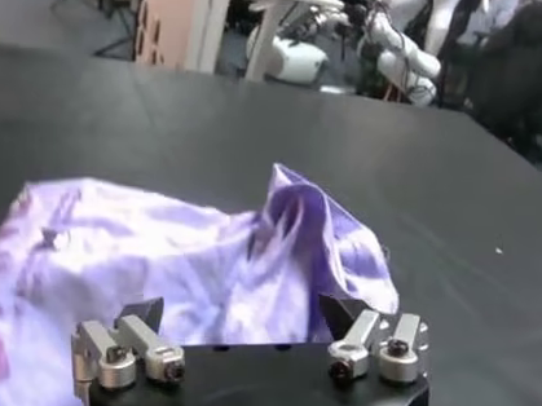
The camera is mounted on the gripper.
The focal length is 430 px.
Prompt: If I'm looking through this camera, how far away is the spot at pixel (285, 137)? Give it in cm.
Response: Approx. 55.7 centimeters

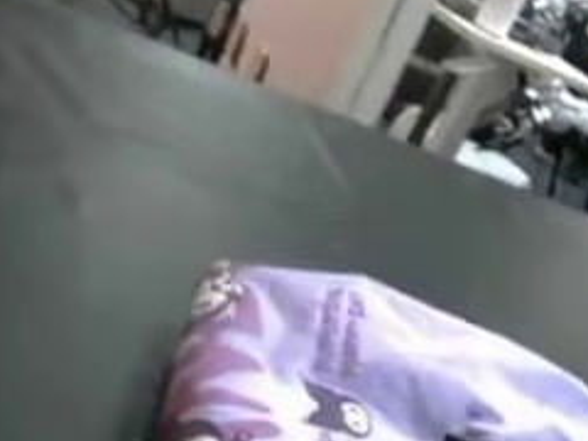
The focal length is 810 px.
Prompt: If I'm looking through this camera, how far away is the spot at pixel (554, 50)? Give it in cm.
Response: Approx. 284.5 centimeters

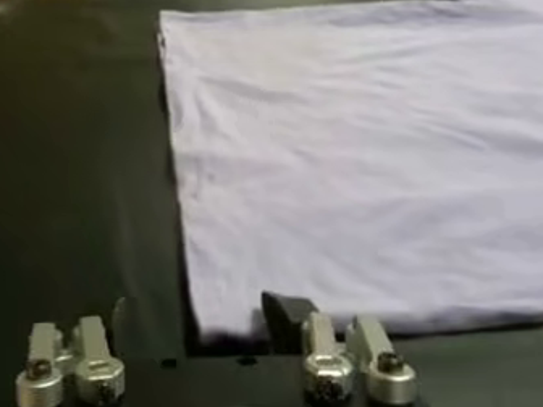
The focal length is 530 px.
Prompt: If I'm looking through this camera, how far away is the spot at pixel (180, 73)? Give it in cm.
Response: Approx. 42.3 centimeters

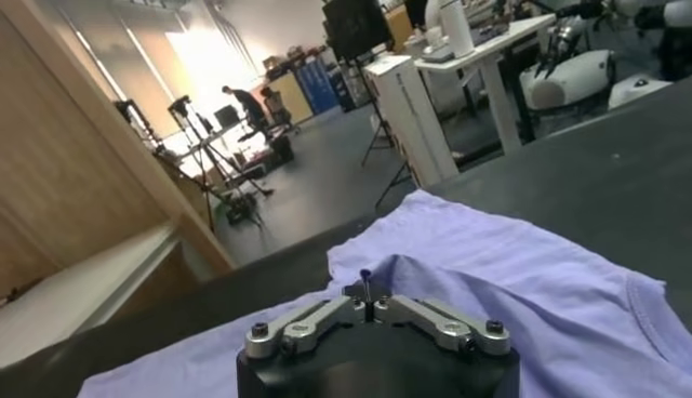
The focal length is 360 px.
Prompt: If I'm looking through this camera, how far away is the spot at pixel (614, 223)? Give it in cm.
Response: Approx. 27.4 centimeters

